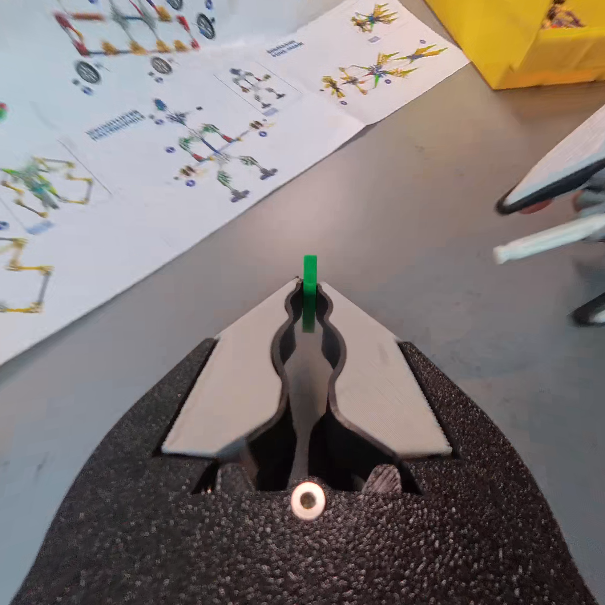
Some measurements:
Say the depth of point (584, 189). Use millimeters. Return JSON.
Answer:
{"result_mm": 101}
Checking: how far is point (57, 48) from my camera right now (millimeters)? Return JSON.
Answer:
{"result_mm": 240}
What is the depth value of point (446, 130) (millimeters)? Return JSON.
Answer:
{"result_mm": 268}
Which is the more faraway one, point (569, 14) or point (589, 196)? Return JSON.
Answer:
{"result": "point (569, 14)"}
What distance separates point (569, 14) from point (57, 48) (millimeters)? Return JSON.
Answer:
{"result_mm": 549}
Find the distance between point (589, 196) and point (446, 130). Use millimeters. Return JSON.
Answer:
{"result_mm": 219}
Tell me the distance between the camera and point (336, 75). Use millimeters. Return JSON.
Answer:
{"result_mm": 292}
what is distance of point (60, 435) to the camera
Use millimeters. Return JSON.
Answer:
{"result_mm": 149}
